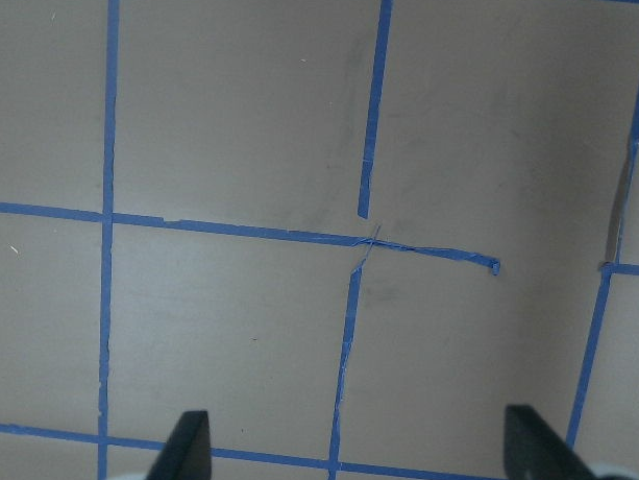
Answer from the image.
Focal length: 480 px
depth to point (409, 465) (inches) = 19.9
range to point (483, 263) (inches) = 18.3
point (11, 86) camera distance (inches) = 17.7
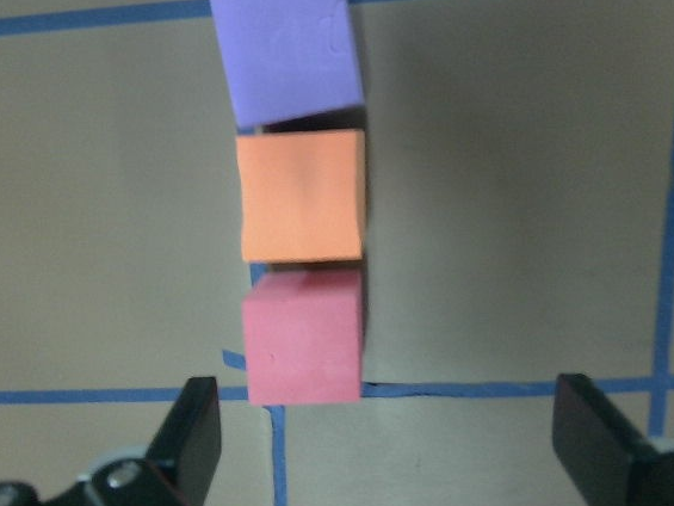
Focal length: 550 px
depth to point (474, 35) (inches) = 11.2
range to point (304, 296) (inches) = 10.2
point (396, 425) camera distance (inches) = 12.8
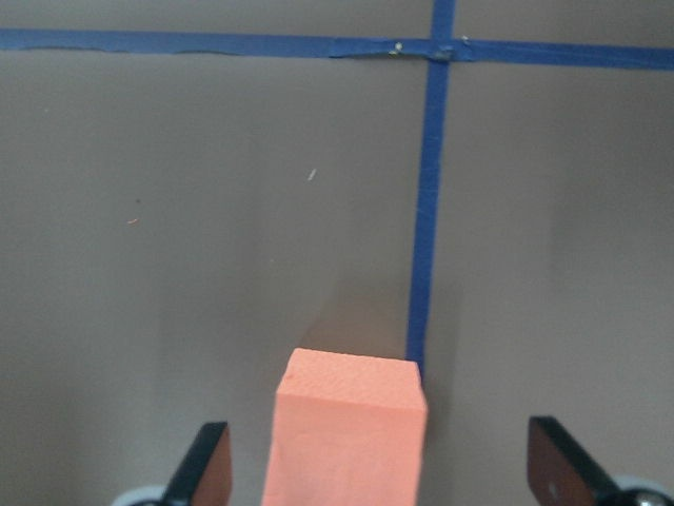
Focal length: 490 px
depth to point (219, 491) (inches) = 5.2
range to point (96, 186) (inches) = 9.0
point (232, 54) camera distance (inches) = 8.8
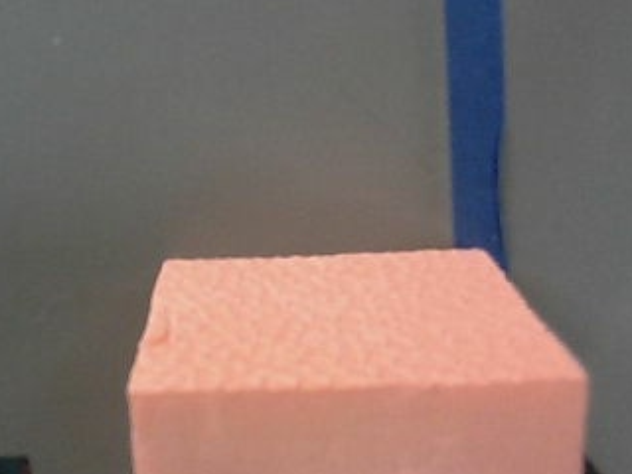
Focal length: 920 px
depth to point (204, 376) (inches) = 4.7
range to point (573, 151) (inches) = 6.8
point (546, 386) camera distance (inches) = 4.8
